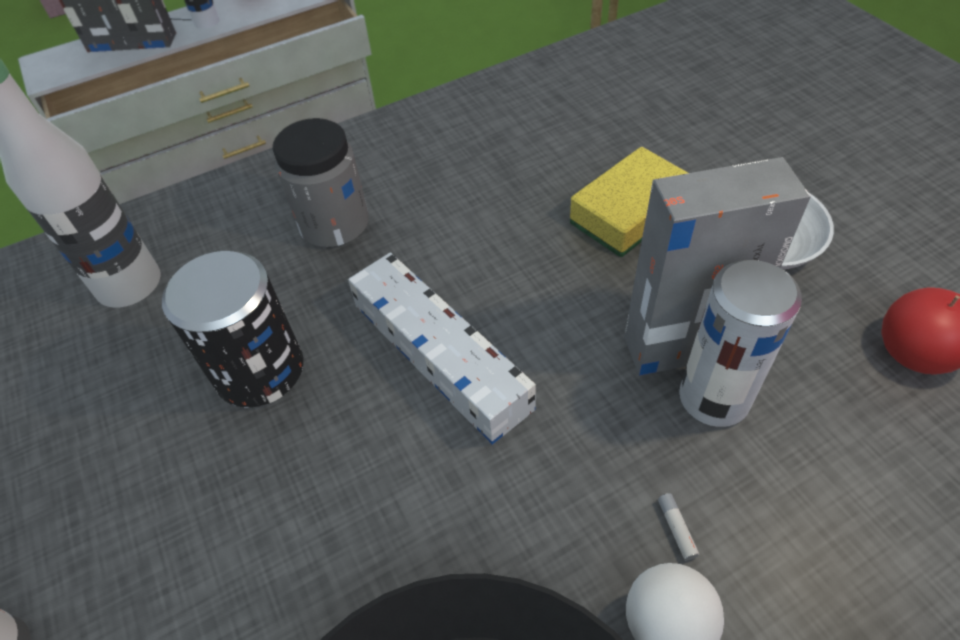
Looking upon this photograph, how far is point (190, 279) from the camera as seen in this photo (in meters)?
0.500

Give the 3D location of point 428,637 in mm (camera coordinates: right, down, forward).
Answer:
(-32, 199, 441)

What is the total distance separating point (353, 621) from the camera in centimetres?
41.7

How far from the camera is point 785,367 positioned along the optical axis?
557 mm

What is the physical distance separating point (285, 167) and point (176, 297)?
15.9 cm

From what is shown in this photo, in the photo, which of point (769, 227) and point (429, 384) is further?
point (429, 384)

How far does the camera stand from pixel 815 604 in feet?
1.474

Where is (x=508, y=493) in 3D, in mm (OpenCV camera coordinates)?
(20, 124, 506)

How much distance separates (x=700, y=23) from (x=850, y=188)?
312 mm

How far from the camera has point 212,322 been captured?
47.6 cm

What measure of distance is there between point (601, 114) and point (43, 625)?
2.188ft

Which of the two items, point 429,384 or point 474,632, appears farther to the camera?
point 429,384

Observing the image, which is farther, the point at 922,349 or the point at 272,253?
the point at 272,253

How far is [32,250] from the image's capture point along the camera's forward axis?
26.95 inches

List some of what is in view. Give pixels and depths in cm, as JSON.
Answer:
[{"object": "box", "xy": [701, 245], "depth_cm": 44.7}, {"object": "ball", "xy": [674, 605], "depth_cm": 40.0}]

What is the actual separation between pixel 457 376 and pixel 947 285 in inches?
16.73

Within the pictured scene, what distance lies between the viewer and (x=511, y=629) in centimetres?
43.8

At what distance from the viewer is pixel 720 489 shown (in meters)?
0.499
